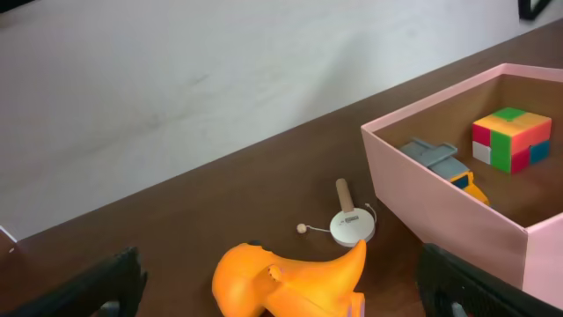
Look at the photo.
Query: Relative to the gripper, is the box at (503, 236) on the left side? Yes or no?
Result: no
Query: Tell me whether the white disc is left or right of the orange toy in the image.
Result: right
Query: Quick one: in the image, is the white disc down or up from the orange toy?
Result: up
